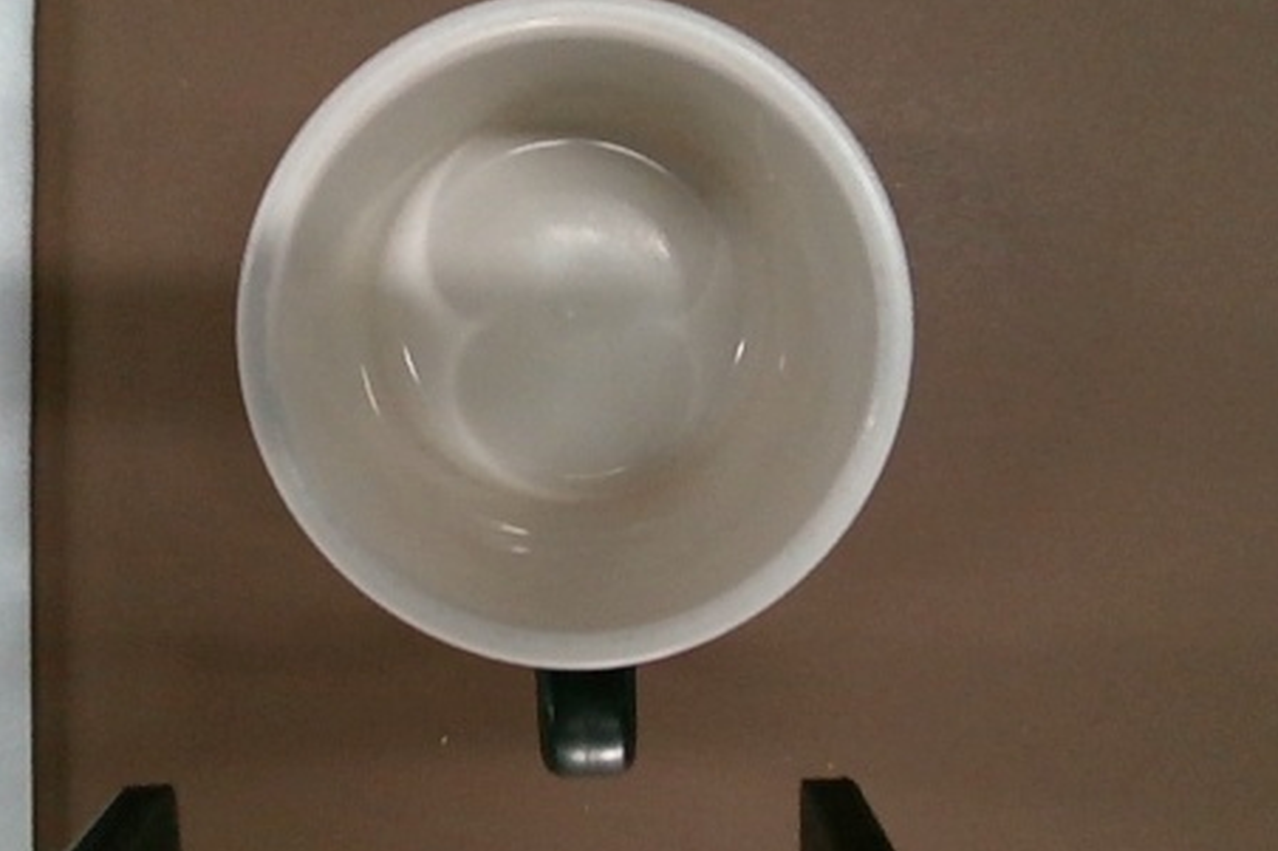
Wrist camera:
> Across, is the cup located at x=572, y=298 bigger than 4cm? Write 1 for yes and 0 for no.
1
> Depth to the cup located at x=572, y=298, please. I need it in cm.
23.3cm
